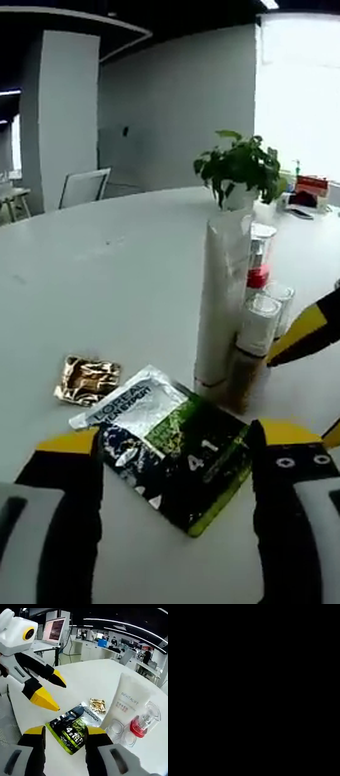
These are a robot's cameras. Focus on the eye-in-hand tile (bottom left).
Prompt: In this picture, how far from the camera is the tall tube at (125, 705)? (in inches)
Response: 4.9 inches.

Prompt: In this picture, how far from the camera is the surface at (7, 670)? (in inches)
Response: 3.4 inches.

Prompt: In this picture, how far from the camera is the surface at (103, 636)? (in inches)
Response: 188.6 inches.

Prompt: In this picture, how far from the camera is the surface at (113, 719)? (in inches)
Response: 5.2 inches.

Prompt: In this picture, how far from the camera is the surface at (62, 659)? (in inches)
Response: 113.3 inches.

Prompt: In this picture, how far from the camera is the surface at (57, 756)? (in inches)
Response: 6.1 inches.

